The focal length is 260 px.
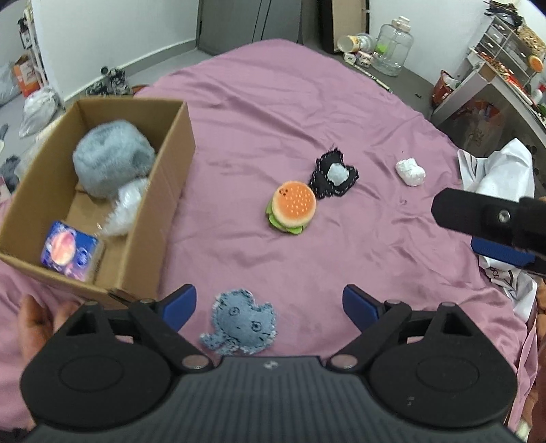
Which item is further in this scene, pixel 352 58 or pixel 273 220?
pixel 352 58

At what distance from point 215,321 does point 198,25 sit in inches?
66.26

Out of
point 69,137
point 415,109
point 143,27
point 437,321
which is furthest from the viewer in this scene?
point 143,27

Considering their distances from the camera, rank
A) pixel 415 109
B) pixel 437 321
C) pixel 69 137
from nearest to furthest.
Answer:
pixel 437 321 < pixel 69 137 < pixel 415 109

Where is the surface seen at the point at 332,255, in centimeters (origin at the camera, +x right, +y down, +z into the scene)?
(6.9, 3.0, 27.3)

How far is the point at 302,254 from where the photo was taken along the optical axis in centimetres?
27.0

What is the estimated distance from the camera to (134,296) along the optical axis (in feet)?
0.530

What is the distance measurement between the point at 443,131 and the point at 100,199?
0.981m

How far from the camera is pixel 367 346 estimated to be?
0.065 meters

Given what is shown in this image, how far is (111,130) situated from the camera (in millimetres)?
226

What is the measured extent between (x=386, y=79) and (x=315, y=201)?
642 millimetres

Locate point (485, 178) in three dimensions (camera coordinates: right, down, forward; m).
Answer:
(0.402, -0.092, 0.340)

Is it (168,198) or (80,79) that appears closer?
(168,198)

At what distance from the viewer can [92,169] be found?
0.204 metres

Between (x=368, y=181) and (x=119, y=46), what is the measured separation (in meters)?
1.362

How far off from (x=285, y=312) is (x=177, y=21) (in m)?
1.598

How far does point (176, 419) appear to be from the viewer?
39 millimetres

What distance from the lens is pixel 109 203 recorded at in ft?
0.844

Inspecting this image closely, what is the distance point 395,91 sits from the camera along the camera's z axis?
60.4 centimetres

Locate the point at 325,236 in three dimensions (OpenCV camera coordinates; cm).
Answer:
(6.2, 1.0, 28.3)

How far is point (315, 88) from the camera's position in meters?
0.431

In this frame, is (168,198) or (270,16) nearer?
(168,198)

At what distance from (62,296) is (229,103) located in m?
0.347
